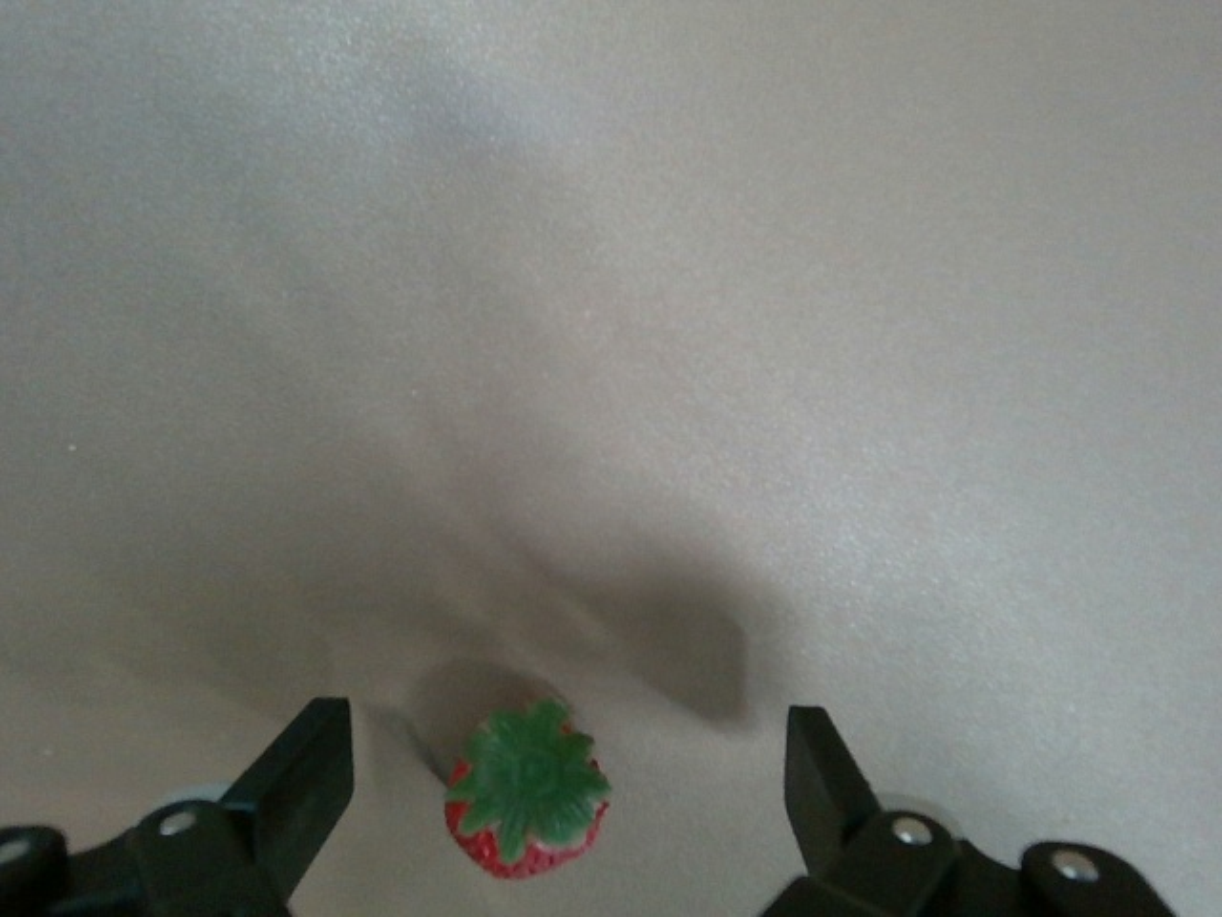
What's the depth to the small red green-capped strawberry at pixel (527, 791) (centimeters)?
14.3 centimeters
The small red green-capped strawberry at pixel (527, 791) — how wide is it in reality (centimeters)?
3.1 centimeters
